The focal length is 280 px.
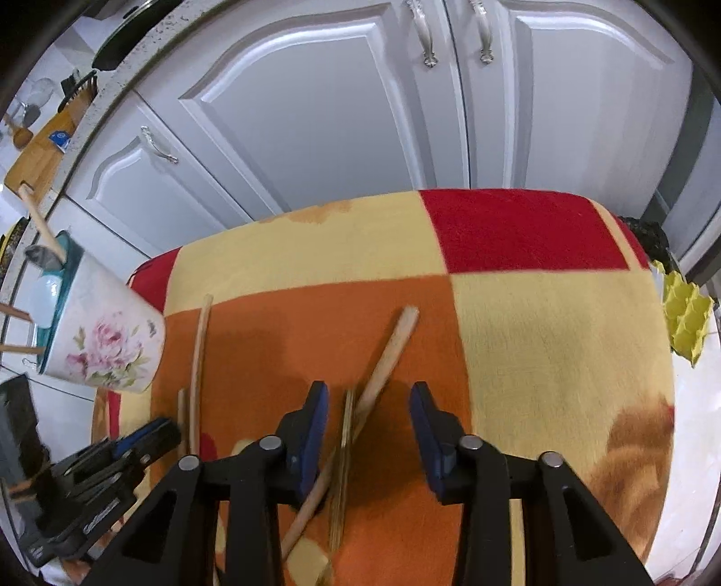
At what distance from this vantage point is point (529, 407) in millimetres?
111

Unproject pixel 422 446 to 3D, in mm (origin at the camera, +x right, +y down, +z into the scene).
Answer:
(21, 45, 91)

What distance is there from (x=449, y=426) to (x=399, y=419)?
0.047 metres

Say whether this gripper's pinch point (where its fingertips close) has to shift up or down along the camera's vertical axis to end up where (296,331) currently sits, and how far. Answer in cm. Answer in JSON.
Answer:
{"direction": "up", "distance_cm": 2.9}

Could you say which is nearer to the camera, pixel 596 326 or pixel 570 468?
pixel 570 468

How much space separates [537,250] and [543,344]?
0.186ft

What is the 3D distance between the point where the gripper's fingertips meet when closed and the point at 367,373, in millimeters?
17

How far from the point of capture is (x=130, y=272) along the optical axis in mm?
603

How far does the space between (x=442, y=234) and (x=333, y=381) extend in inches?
4.22

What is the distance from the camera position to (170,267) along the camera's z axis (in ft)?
0.834

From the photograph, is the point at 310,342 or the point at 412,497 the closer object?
the point at 412,497

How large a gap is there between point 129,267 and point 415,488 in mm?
900

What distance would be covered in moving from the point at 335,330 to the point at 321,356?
17mm

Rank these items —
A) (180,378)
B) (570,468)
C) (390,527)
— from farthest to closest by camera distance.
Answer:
(180,378)
(390,527)
(570,468)

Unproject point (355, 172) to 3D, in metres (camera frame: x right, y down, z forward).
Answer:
(-0.014, -0.248, 0.423)

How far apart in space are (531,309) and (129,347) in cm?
28.9

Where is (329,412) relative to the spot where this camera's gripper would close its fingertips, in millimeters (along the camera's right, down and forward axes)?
(-19, 13, 12)

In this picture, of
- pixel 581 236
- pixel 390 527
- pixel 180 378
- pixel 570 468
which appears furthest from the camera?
pixel 180 378

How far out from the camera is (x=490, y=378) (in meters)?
0.123

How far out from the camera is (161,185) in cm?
41.2

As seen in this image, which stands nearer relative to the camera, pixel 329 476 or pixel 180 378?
pixel 329 476

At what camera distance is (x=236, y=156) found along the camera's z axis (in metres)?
0.379

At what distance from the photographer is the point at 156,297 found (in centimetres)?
24.5

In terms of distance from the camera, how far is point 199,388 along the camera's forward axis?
0.176 metres

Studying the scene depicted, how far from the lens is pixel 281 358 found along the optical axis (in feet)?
0.534

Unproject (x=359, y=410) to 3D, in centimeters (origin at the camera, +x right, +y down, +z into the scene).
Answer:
(-0.2, 4.6, 13.6)

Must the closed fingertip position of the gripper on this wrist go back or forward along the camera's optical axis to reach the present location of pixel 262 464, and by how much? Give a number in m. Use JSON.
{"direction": "back", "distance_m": 0.061}
